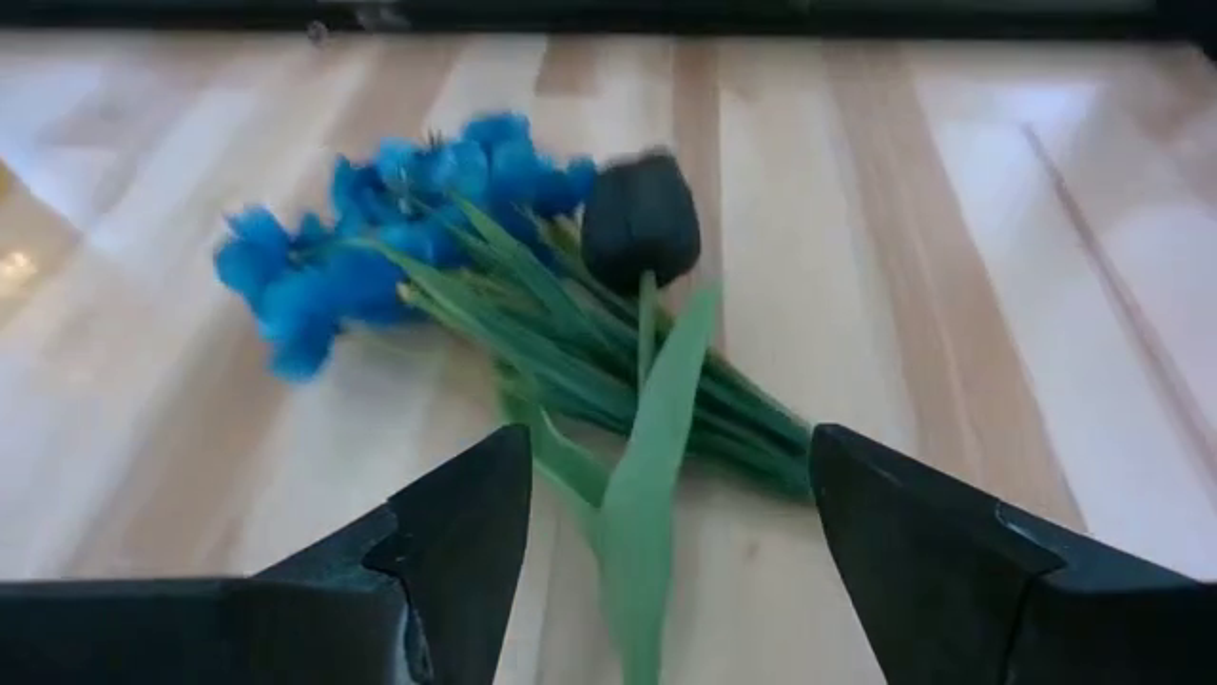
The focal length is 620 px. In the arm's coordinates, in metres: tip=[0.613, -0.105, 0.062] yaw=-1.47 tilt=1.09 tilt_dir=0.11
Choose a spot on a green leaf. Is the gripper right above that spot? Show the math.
Green leaf: pixel (653, 474)
Where the gripper would land: (661, 555)
Gap right in the image ≈ -0.002 m
Gap up in the image ≈ 0.017 m
Image right, in the arm's axes = (cos(yaw), sin(yaw)) = (cos(-1.47), sin(-1.47)) = (0.101, -0.995)
Image up, in the arm's axes = (-sin(yaw), cos(yaw)) = (0.995, 0.101)
Move = gap right × image right + gap up × image up = -0.002 × (0.101, -0.995) + 0.017 × (0.995, 0.101) = (0.017, 0.004) m
Goal = tip + move = (0.613, -0.105) + (0.017, 0.004) = (0.630, -0.101) m
Distance to move = √(0.017² + 0.004²) = 0.017 m
Lined up (within 0.02 m)? 0.017 < 0.02, so yes
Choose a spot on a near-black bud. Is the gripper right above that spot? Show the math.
Near-black bud: pixel (639, 217)
Where the gripper would land: (661, 555)
Gap right in the image ≈ -0.004 m
Gap up in the image ≈ 0.088 m
Image right, in the arm's axes = (cos(yaw), sin(yaw)) = (cos(-1.47), sin(-1.47)) = (0.101, -0.995)
Image up, in the arm's axes = (-sin(yaw), cos(yaw)) = (0.995, 0.101)
Move = gap right × image right + gap up × image up = -0.004 × (0.101, -0.995) + 0.088 × (0.995, 0.101) = (0.087, 0.013) m
Goal = tip + move = (0.613, -0.105) + (0.087, 0.013) = (0.700, -0.092) m
Distance to move = √(0.087² + 0.013²) = 0.088 m
Lined up (within 0.02 m)? 0.088 ≥ 0.02, so no
